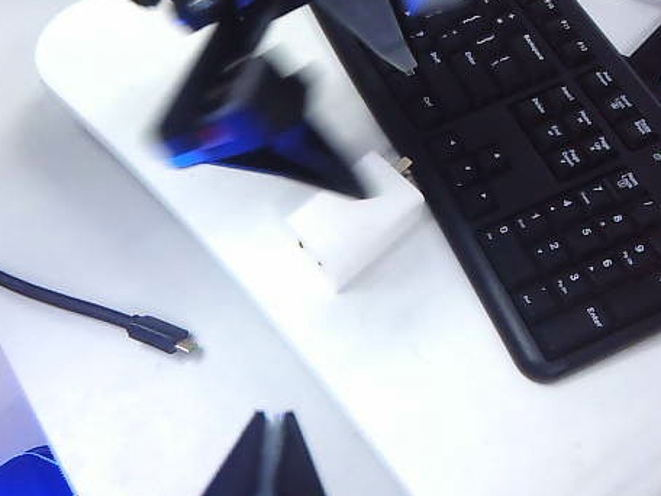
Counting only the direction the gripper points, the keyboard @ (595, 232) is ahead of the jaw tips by 226 millimetres.
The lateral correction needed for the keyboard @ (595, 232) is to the right.
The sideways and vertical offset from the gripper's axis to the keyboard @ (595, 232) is 145 millimetres right and 136 millimetres down.
